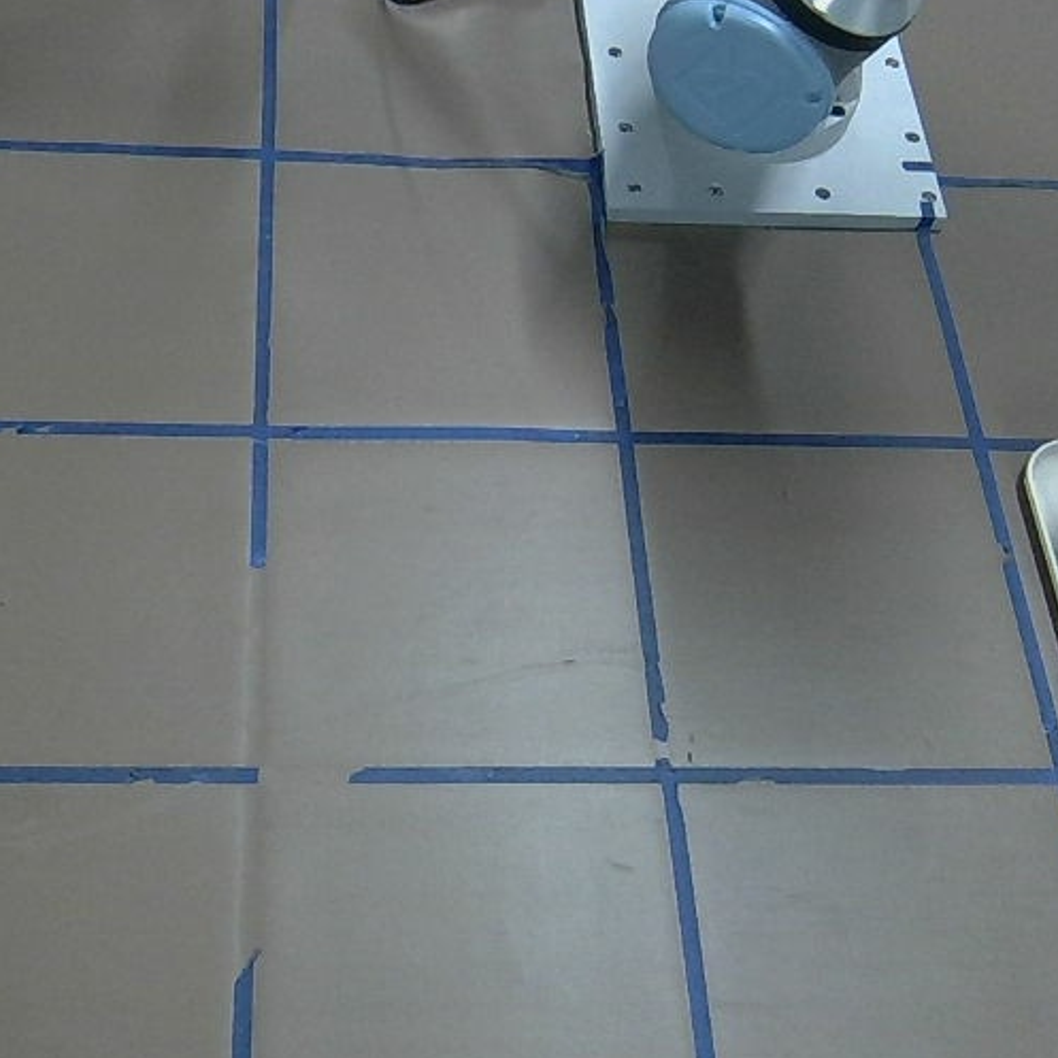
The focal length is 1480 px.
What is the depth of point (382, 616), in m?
0.907
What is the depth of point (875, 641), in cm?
91.1
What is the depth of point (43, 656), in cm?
88.6
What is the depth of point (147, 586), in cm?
90.7
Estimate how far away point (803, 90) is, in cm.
87.0
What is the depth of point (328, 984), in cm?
79.6
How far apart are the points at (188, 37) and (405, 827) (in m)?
0.656
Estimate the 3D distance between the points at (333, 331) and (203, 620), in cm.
23.5
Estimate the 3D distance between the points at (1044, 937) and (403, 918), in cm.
36.0
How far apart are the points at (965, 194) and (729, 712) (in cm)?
47.7
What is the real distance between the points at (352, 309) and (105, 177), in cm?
21.1
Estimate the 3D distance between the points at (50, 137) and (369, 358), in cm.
30.5
